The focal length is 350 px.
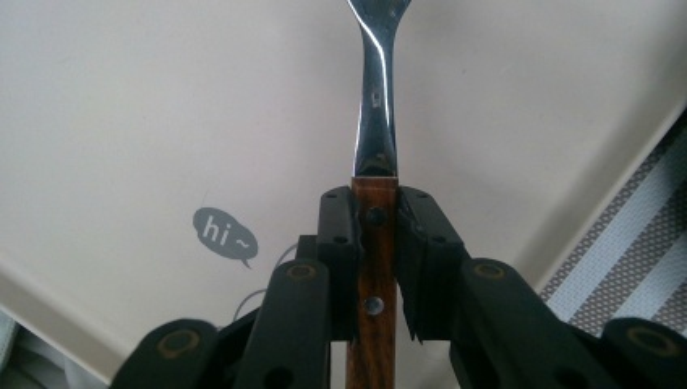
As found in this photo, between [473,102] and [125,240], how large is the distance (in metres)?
0.163

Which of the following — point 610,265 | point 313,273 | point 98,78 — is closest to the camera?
point 313,273

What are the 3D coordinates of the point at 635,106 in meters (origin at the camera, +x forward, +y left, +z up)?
(0.124, -0.104, 0.031)

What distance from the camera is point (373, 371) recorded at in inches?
3.79

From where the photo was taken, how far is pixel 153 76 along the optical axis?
5.97 inches

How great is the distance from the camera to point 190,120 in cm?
15.1

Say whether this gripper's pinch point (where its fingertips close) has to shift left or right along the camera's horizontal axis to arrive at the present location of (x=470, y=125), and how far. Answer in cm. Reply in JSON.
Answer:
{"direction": "right", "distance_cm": 4.0}

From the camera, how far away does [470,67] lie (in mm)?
133

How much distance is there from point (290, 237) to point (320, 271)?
0.266ft

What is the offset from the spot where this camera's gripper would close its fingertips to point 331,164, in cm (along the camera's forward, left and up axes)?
(3.2, 1.4, 1.9)

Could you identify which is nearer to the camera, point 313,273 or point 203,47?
point 313,273

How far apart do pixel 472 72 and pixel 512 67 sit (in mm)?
15

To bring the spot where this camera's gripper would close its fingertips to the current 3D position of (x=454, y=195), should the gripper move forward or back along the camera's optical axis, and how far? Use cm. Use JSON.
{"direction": "forward", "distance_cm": 2.7}

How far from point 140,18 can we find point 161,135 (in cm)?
5.0

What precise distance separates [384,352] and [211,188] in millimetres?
100

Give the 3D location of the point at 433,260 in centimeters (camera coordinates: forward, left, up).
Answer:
(7.4, -1.9, -1.4)

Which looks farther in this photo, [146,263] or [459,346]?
[146,263]

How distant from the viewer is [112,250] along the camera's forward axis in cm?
16.4

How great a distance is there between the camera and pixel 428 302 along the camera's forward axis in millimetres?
76

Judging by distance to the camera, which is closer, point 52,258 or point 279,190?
point 279,190

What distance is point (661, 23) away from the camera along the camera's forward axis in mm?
121

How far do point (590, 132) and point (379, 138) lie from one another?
0.087 m

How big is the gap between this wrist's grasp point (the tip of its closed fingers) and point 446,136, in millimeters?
49

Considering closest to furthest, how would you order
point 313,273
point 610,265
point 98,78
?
point 313,273 → point 610,265 → point 98,78

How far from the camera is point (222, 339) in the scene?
2.37 inches

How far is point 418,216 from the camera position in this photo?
0.282 ft

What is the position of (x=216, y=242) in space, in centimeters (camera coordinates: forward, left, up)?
(15.6, 5.6, -2.1)
